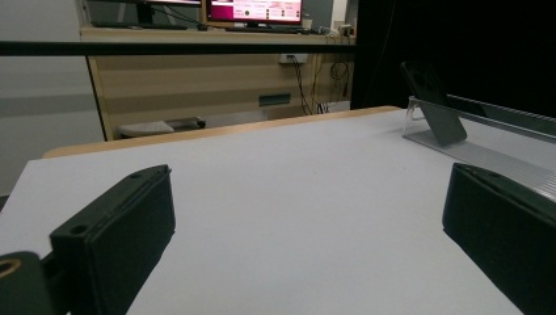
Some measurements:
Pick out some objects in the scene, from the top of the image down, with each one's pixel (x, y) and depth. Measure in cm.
black keyboard: [97, 24], 131.9 cm
black keyboard: [277, 30], 177.9 cm
white power socket: [283, 58], 161.9 cm
black smartphone: [421, 78], 52.3 cm
clear acrylic tray: [519, 146], 36.6 cm

